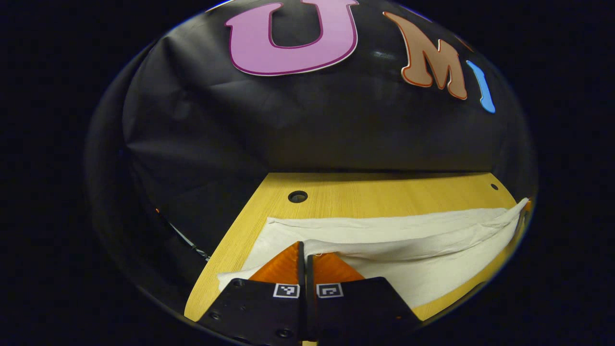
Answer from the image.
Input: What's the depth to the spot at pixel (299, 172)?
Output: about 50.3 centimetres
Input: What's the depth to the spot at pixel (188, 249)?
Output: about 50.1 centimetres
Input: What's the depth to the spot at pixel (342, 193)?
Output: about 39.5 centimetres
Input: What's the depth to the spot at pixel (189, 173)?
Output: about 36.4 centimetres
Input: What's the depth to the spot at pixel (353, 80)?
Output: about 24.7 centimetres
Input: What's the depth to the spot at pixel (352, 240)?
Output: about 24.9 centimetres
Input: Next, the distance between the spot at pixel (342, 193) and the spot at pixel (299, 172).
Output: about 17.3 centimetres
